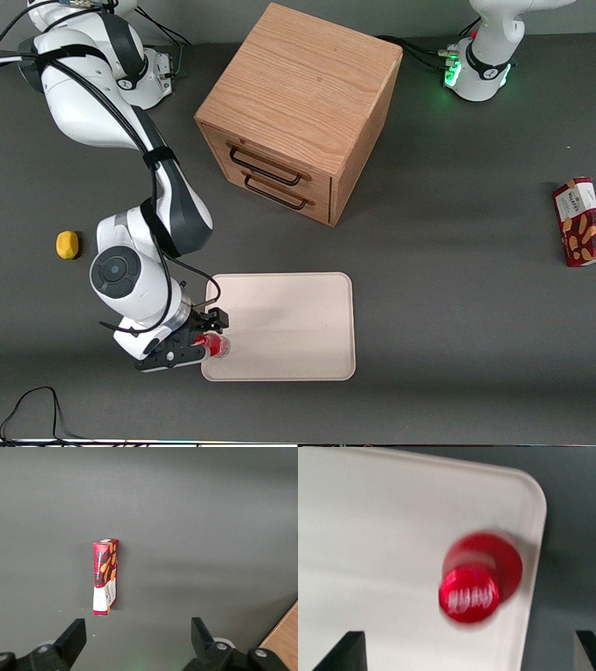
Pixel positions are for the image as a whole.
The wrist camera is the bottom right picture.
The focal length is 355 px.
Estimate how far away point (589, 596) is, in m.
0.331
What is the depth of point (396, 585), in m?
0.335
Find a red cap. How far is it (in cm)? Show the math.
Location: (468, 595)
Edge pixels: (455, 567), (481, 620)
Size in pixels = sqrt((481 - 455)^2 + (620 - 567)^2) = 59 px
Real size: about 2.6 cm
Distance = focal length * real size / size in pixels = 355 * 2.6 / 59 = 15.6 cm
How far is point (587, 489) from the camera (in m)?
0.332
